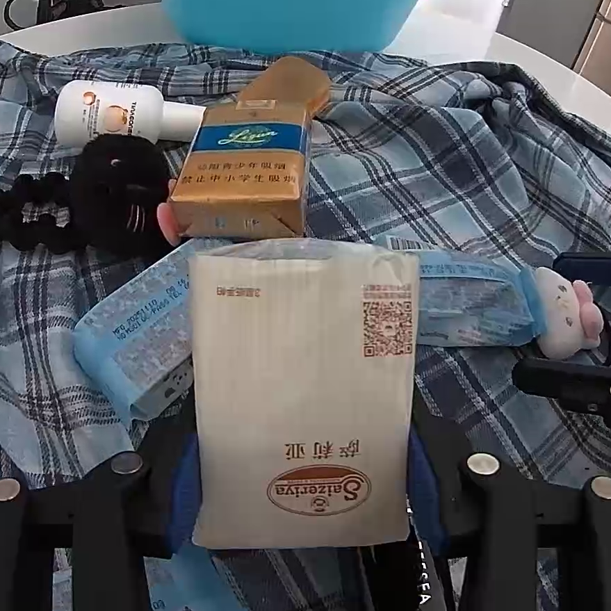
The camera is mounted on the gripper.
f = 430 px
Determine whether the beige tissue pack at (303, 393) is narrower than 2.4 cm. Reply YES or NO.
NO.
